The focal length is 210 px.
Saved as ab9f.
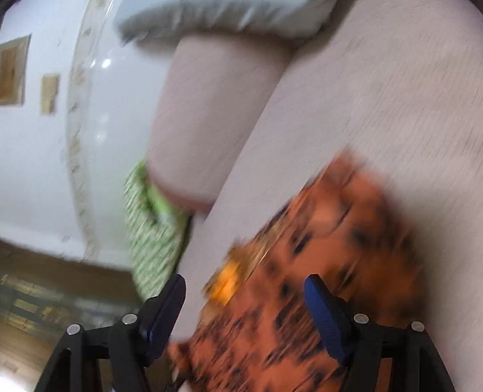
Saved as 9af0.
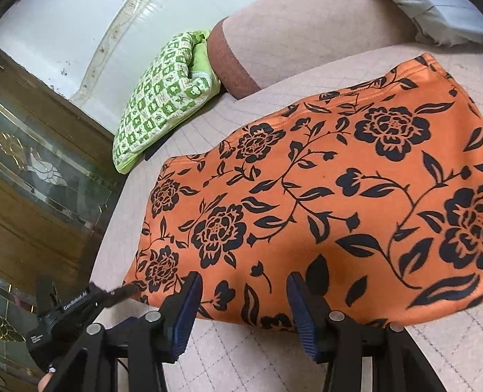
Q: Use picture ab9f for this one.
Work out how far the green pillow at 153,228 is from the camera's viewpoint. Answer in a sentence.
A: The depth at the green pillow at 153,228 is 21.8 inches.
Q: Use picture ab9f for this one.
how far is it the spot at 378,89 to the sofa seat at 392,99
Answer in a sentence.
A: A string stretched from the spot at 378,89 to the sofa seat at 392,99 would measure 0.8 inches.
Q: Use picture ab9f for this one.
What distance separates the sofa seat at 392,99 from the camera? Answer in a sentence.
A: From where the picture was taken, the sofa seat at 392,99 is about 5.0 inches away.
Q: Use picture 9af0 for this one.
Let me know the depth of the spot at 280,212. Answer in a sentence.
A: The estimated depth of the spot at 280,212 from the camera is 7.4 inches.
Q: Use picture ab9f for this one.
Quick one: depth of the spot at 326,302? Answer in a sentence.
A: Seen from the camera, the spot at 326,302 lies at a depth of 3.2 inches.
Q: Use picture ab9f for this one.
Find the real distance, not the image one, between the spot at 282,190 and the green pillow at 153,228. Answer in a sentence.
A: The 3D distance between the spot at 282,190 and the green pillow at 153,228 comes to 17.2 inches.
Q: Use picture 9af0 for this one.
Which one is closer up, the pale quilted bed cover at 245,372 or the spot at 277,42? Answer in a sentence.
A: When the pale quilted bed cover at 245,372 and the spot at 277,42 are compared by distance to the camera, the closer is the pale quilted bed cover at 245,372.
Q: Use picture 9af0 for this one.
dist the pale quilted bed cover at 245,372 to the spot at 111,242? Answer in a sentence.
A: The pale quilted bed cover at 245,372 and the spot at 111,242 sit about 22.2 inches from each other.
